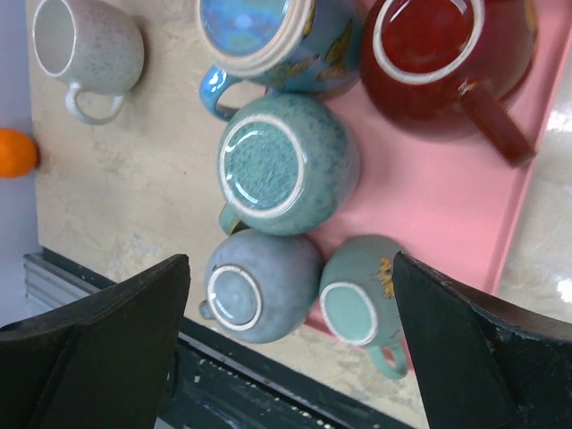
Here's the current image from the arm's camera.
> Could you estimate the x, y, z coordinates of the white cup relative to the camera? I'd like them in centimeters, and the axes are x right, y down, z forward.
[-19.9, -17.2, 33.7]
